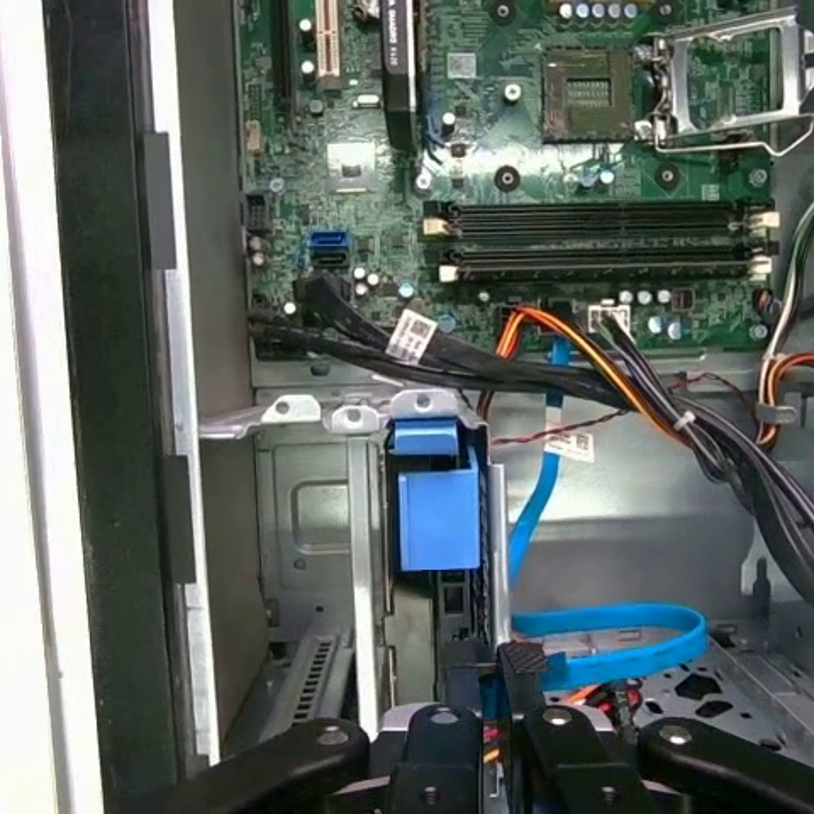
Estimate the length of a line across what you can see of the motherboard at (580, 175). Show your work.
Actual size ≈ 24.6 cm
Endpoints: (241, 175), (770, 175)
Size in the image = 770 - 241 = 529 px
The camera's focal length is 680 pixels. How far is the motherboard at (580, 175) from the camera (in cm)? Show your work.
Distance from the camera = focal length * actual size / size in the image = 680 * 24.6 / 529 = 31.6 cm
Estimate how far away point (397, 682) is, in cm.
18.6
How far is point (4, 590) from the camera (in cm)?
33.4
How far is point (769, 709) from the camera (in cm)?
27.1
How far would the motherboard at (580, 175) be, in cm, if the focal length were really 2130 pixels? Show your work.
Distance from the camera = focal length * actual size / size in the image = 2130 * 24.6 / 529 = 99.1 cm
